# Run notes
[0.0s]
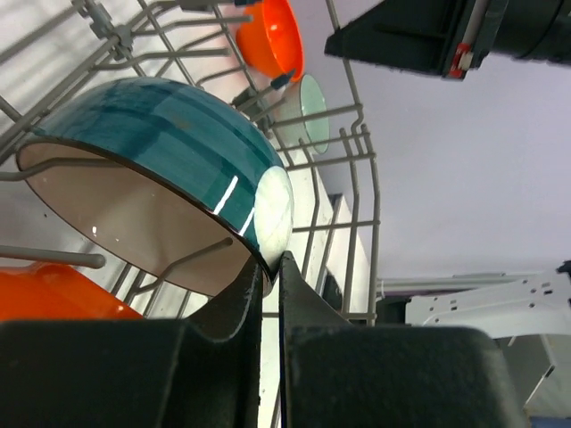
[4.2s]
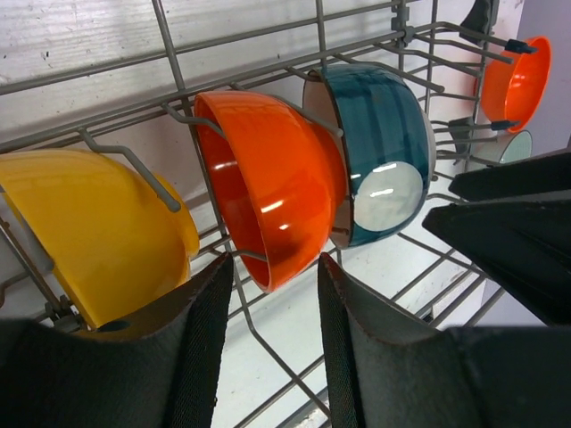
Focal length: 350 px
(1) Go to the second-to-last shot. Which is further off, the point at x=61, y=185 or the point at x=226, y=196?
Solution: The point at x=61, y=185, by depth.
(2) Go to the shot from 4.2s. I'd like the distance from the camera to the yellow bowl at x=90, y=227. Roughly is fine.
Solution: Around 12 cm.
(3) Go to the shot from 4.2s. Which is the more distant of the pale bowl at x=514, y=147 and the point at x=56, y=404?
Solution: Looks like the pale bowl at x=514, y=147.
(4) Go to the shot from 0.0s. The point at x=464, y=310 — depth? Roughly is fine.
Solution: About 43 cm from the camera.
